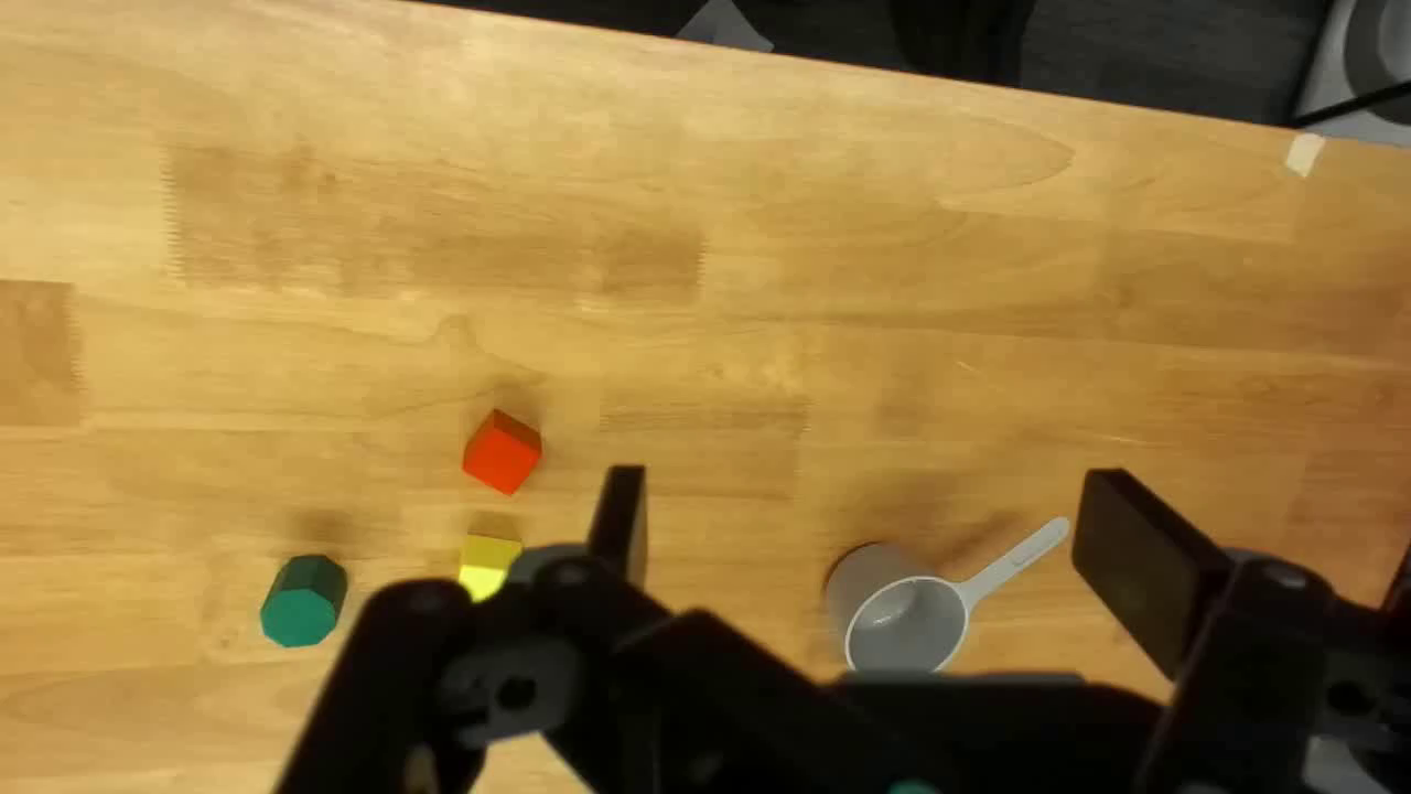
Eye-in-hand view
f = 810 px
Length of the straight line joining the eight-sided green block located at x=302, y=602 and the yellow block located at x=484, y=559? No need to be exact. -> Around 10 cm.
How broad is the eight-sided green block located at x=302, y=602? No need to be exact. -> That'd be about 4 cm.
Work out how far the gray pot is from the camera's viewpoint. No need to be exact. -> The depth is 53 cm.
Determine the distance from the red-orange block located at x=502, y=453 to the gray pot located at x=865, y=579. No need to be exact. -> Straight line: 25 cm.
